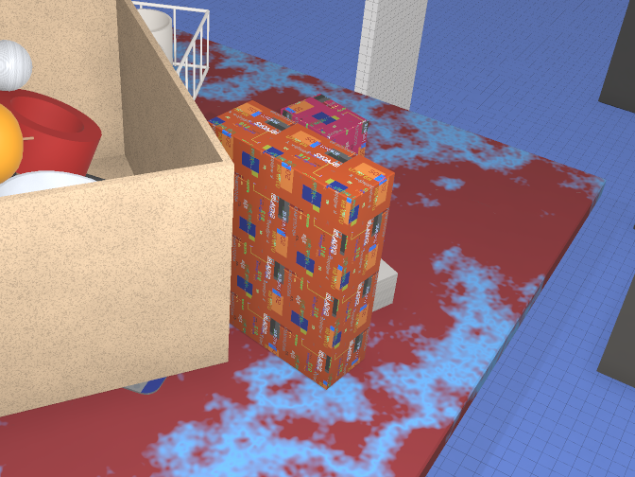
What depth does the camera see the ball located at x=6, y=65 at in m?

About 0.859 meters

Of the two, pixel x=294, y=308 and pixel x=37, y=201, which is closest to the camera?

Pixel x=37, y=201

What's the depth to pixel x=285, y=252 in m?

About 0.763 meters

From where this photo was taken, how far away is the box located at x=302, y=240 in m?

About 0.742 meters

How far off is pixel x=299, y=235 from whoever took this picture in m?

About 0.742 meters

